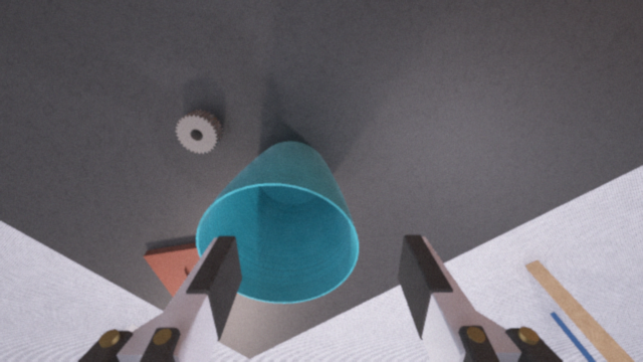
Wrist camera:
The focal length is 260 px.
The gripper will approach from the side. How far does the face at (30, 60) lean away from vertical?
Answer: About 90 deg.
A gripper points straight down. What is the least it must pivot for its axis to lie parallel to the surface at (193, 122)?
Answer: About 88 deg.
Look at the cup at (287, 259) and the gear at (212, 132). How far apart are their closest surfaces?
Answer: About 1.3 inches.
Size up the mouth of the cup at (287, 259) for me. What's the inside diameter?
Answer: About 3.7 inches.
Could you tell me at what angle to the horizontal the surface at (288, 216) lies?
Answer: About 78 deg.
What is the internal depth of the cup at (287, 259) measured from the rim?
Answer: About 3.8 inches.
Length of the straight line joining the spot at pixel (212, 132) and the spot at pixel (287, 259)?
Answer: About 4.7 inches.
